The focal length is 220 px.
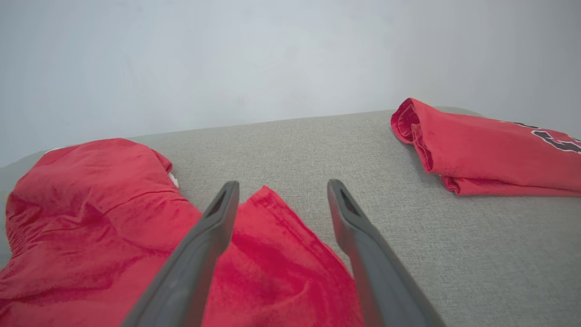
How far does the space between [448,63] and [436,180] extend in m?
0.45

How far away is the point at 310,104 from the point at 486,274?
509 mm

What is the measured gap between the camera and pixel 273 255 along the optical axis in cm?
17.2

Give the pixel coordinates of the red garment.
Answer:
(109, 227)

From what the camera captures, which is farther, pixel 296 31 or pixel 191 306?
pixel 296 31

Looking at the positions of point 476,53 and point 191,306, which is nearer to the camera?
point 191,306

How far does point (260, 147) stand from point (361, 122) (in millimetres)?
180

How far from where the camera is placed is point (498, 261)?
16.2cm

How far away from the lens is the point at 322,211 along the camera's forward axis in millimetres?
218

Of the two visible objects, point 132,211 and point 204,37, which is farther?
point 204,37

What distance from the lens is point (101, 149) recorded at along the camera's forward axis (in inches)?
9.99

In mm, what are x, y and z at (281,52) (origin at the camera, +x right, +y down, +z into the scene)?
(-17, -265, 533)

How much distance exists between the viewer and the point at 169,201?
198 millimetres

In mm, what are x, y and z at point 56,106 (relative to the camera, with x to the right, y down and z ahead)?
(-696, -167, 641)

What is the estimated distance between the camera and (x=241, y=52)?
0.54m

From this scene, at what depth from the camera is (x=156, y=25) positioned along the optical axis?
0.51m

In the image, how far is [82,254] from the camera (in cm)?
19.1

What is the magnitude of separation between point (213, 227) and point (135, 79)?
0.68 meters
